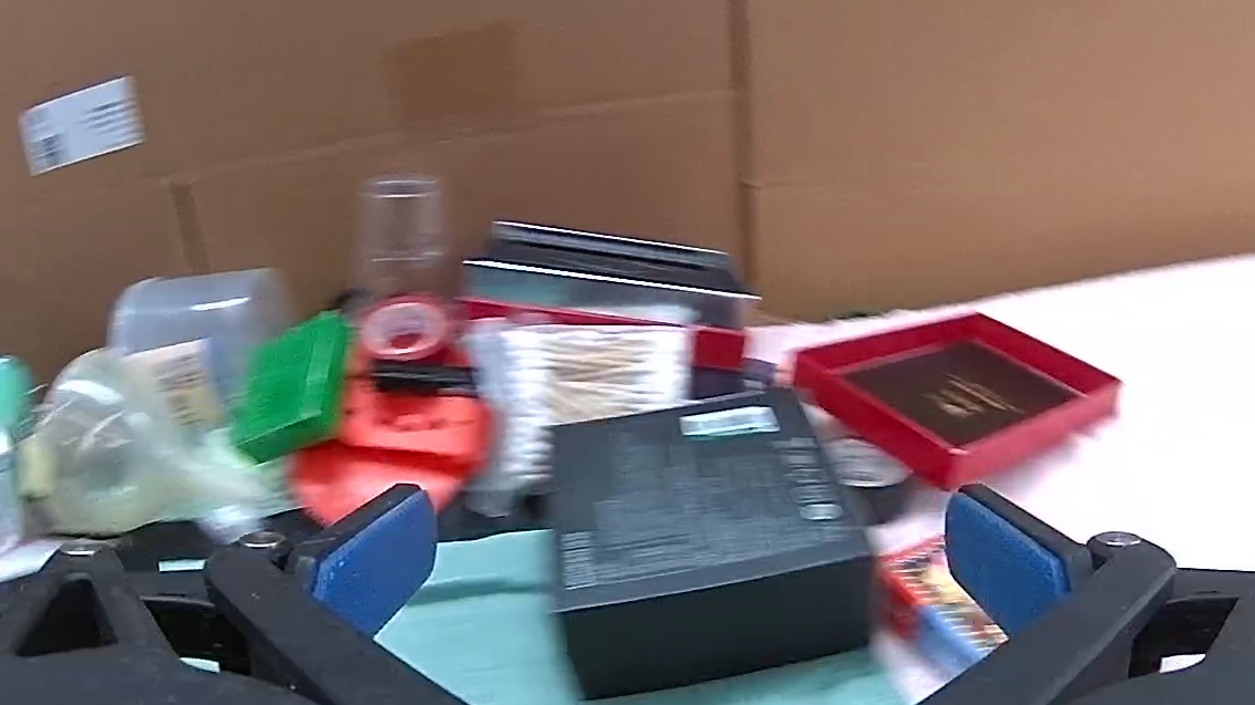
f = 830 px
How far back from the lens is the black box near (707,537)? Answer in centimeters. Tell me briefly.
The depth of the black box near (707,537) is 24.3 centimeters.
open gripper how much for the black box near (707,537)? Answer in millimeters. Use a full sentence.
The real-world width of the black box near (707,537) is close to 92 millimeters.
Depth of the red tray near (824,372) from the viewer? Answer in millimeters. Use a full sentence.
Measured from the camera, the red tray near (824,372) is 345 millimeters away.
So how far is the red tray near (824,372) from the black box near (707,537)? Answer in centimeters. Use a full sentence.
In the real scene, the red tray near (824,372) and the black box near (707,537) are separated by 12.1 centimeters, point to point.
